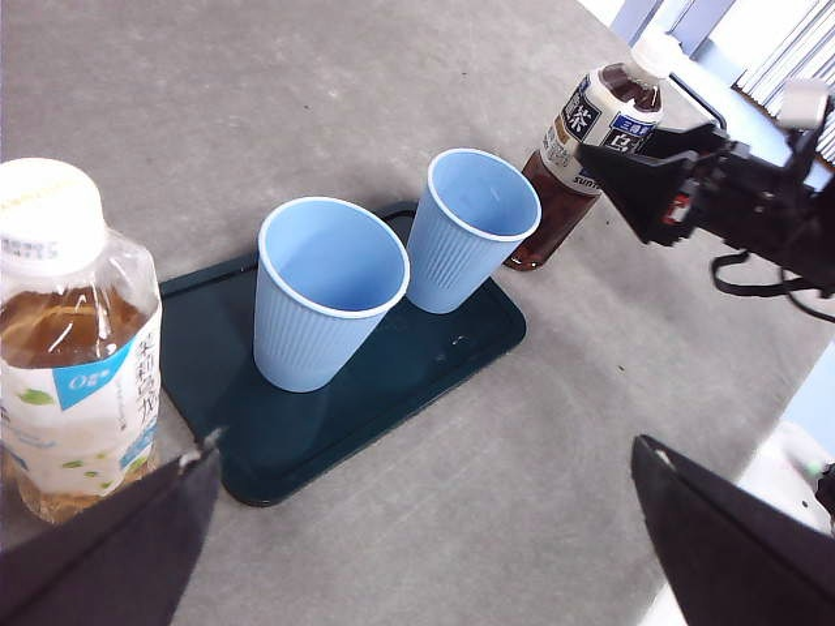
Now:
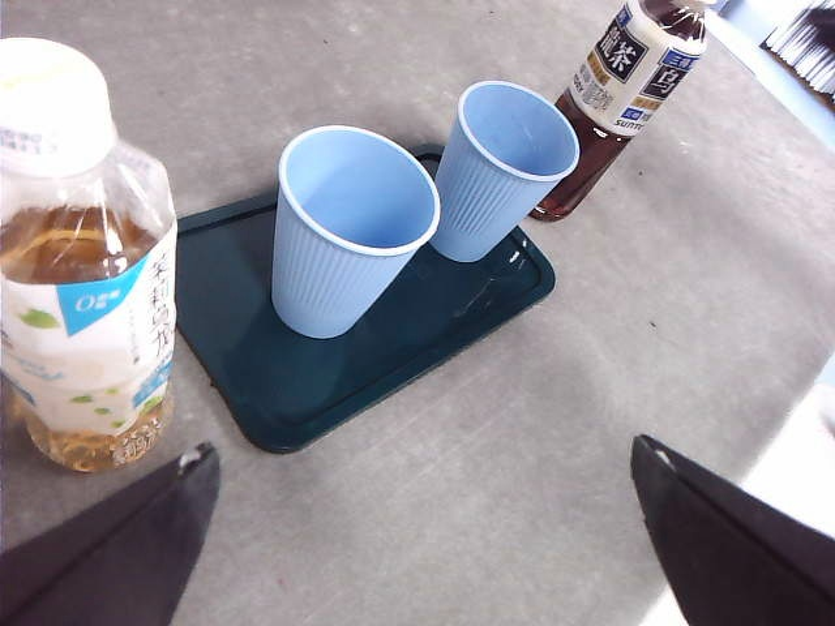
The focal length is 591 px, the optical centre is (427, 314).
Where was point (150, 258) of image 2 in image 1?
[137, 339]
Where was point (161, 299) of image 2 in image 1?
[146, 371]
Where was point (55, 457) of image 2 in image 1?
[45, 516]
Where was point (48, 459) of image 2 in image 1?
[38, 518]
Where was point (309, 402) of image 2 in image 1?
[289, 455]
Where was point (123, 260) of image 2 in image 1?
[112, 345]
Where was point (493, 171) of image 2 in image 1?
[461, 233]
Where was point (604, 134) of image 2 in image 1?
[566, 190]
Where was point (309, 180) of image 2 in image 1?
[287, 249]
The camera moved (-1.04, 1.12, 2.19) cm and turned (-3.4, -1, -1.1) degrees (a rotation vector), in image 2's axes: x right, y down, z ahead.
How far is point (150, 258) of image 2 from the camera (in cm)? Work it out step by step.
In image 1: (137, 339)
Lens distortion: small
Corrected for the turn = (137, 339) rotated by (3.4, 1, 1.1) degrees = (150, 298)
Parallax in y = 298 - 258 = 40 px
Pixels from centre = 298 - 314 = -16 px
Depth = (focal length × move down - pixels from centre × move ahead) / parallax = (591 × 1.12 - (-16) × 2.19) / 40 = (661.92 - (-35.04)) / 40 = 696.96 / 40 = 17.4 cm
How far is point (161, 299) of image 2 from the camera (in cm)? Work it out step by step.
In image 1: (146, 371)
Lens distortion: small
Corrected for the turn = (146, 371) rotated by (3.4, 1, 1.1) degrees = (159, 330)
Parallax in y = 330 - 299 = 31 px
Pixels from centre = 330 - 314 = 16 px
Depth = (focal length × move down - pixels from centre × move ahead) / parallax = (591 × 1.12 - 16 × 2.19) / 31 = (661.92 - 35.04) / 31 = 626.88 / 31 = 20.2 cm
